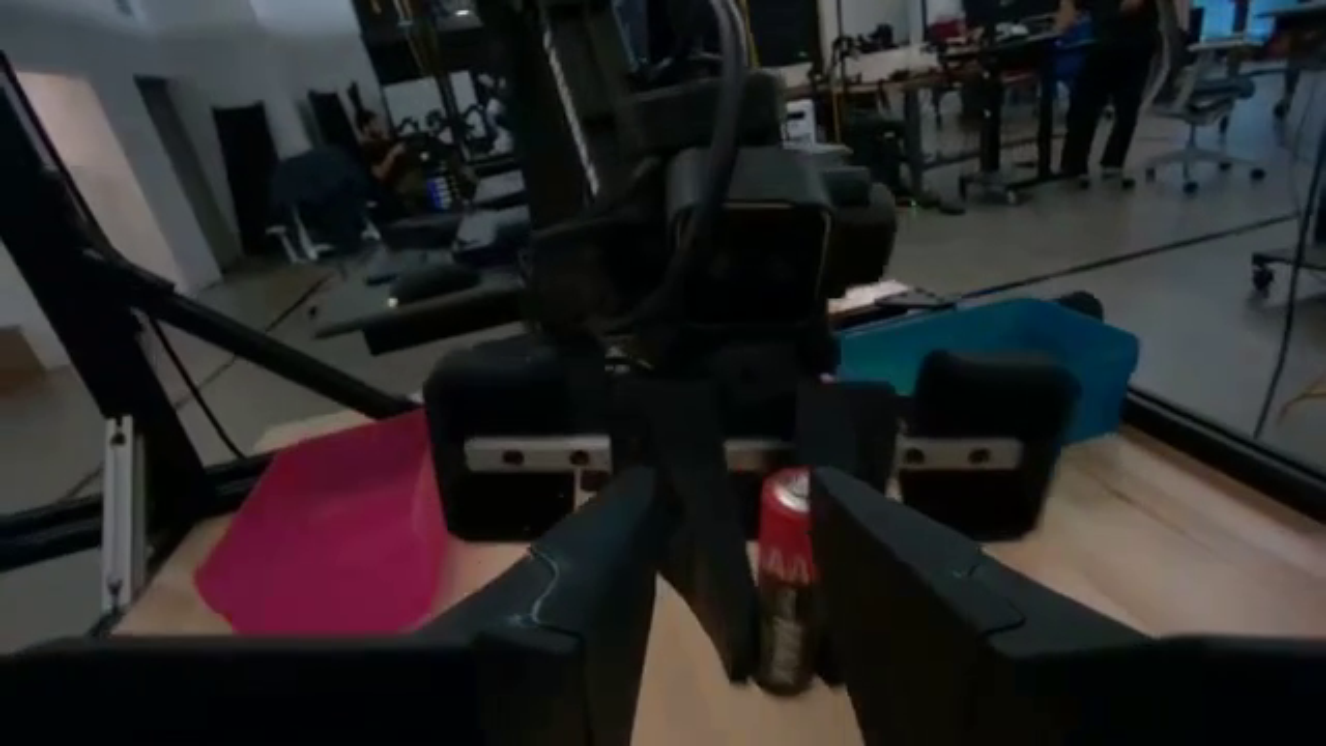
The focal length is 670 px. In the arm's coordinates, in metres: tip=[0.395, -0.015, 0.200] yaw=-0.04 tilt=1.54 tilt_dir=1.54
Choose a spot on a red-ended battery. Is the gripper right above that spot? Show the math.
Red-ended battery: pixel (790, 633)
Spot straight below the gripper: below the image
Error right in the image ≈ 0.006 m
Error up in the image ≈ 0.009 m
Image right, in the arm's axes = (cos(yaw), sin(yaw)) = (cos(-0.04), sin(-0.04)) = (0.999, -0.040)
Image up, in the arm's axes = (-sin(yaw), cos(yaw)) = (0.040, 0.999)
Move = error right × image right + error up × image up = 0.006 × (0.999, -0.040) + 0.009 × (0.040, 0.999) = (0.006, 0.009) m
Target = tip + move = (0.395, -0.015) + (0.006, 0.009) = (0.401, -0.006) m
Distance to move = √(0.006² + 0.009²) = 0.011 m
Lined up (within 0.02 m)? 0.011 < 0.02, so yes
